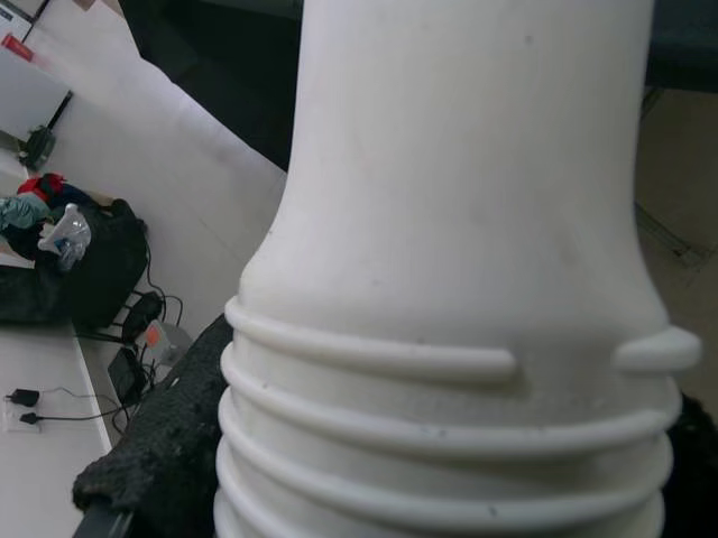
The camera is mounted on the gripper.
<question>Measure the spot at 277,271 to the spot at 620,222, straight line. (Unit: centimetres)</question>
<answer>Around 4.4 cm.</answer>
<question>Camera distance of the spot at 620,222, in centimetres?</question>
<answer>Looks like 5.7 cm.</answer>
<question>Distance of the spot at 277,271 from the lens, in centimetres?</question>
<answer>Approximately 6.1 cm.</answer>
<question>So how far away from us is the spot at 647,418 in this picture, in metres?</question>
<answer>Somewhere near 0.051 m.</answer>
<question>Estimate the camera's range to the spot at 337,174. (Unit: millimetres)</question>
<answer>It's roughly 60 mm from the lens.</answer>
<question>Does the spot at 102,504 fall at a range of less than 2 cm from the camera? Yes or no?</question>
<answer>no</answer>
